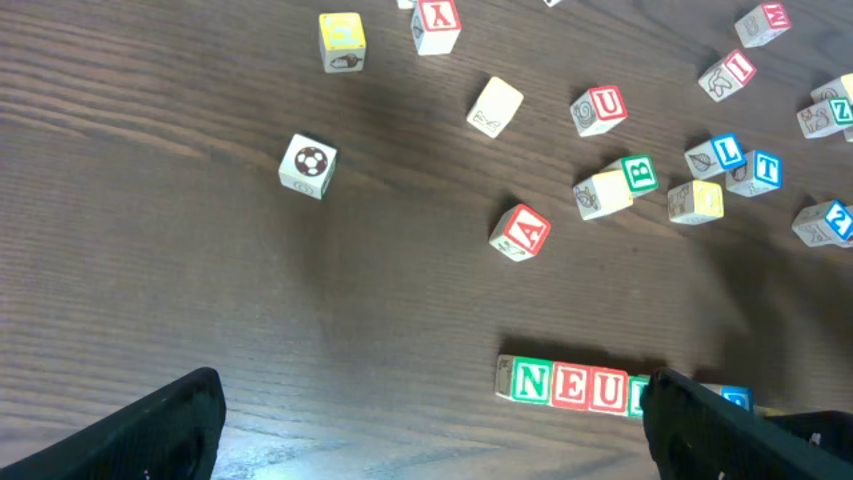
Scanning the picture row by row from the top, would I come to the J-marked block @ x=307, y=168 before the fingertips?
Yes.
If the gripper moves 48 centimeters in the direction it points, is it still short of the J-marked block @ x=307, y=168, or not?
no
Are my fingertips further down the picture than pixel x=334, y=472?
No.
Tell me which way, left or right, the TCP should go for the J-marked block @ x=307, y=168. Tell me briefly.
Relative to my fingers, the J-marked block @ x=307, y=168 is on my left.
